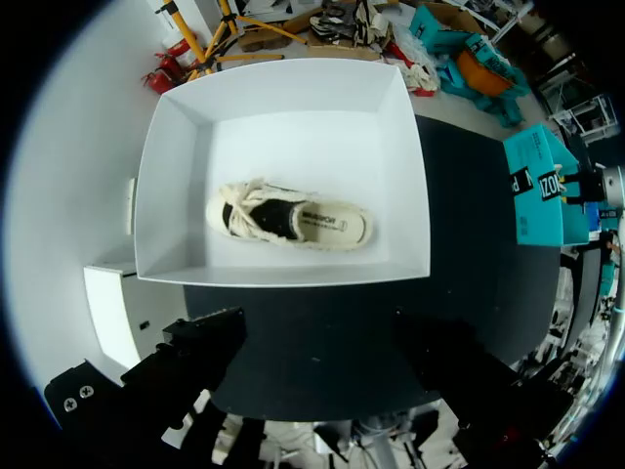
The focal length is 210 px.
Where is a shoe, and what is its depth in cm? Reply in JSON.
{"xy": [257, 210], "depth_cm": 27.6}
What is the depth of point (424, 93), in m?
1.034
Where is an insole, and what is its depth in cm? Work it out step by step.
Location: (328, 224)
Edges: (331, 204), (331, 243)
Size in pixels = 243 − 204 = 39 px
True size ≈ 6.0 cm
Distance from the camera = focal length × true size / size in pixels = 210 × 6.0 / 39 = 32.3 cm
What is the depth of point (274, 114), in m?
0.336
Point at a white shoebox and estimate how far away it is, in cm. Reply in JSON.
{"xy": [324, 126], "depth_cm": 33.7}
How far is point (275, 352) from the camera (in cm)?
34.4
